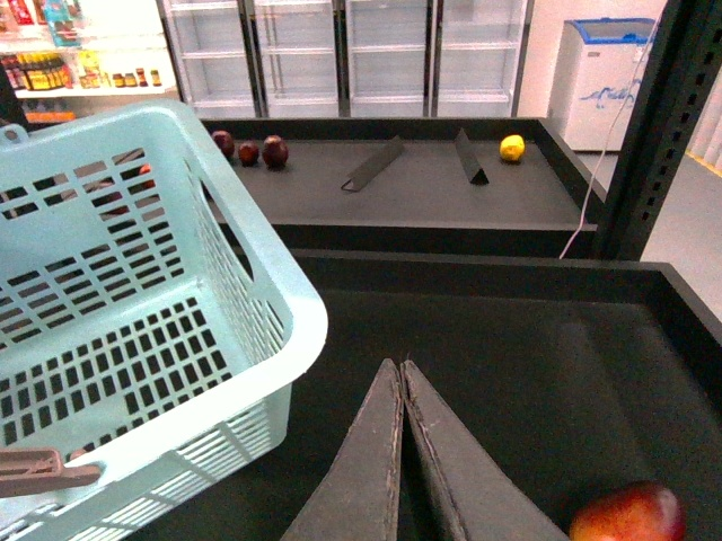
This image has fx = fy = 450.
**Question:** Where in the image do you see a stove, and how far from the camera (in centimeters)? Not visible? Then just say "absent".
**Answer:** absent

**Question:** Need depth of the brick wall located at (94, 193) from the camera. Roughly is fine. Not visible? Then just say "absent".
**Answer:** absent

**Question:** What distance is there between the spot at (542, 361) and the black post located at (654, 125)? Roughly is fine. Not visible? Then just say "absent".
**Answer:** 37 cm

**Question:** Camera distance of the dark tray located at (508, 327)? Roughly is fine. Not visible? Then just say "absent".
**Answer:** 70 cm

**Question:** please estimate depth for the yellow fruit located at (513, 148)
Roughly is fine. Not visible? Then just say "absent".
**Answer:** 125 cm

